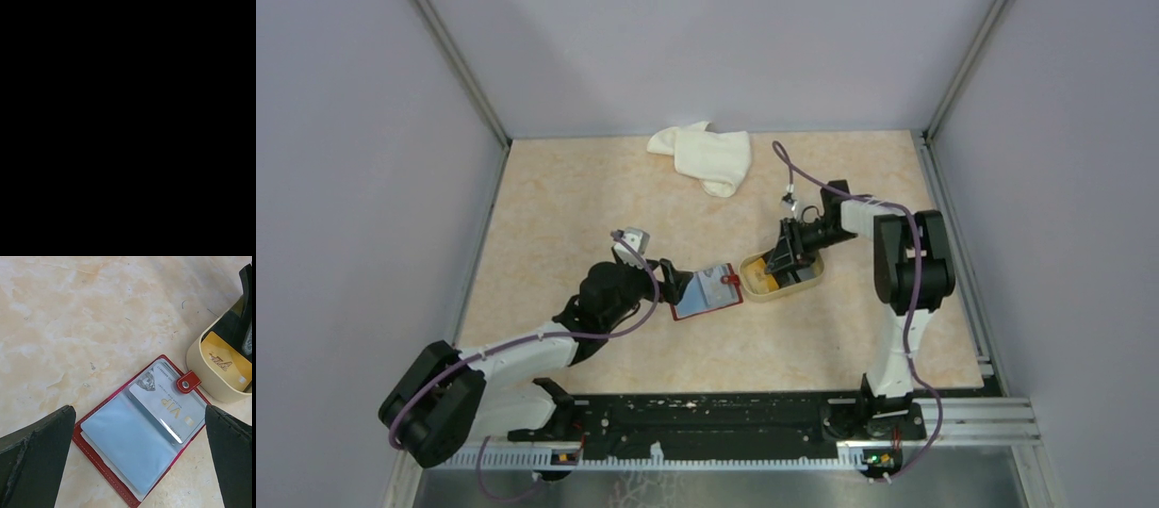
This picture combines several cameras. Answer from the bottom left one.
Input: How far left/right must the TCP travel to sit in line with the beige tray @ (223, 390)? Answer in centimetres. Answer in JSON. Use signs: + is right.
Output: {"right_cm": 10.3}
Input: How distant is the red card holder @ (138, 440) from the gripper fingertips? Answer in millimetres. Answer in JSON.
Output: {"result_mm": 103}
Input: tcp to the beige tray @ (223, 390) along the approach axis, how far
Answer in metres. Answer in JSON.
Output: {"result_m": 0.090}
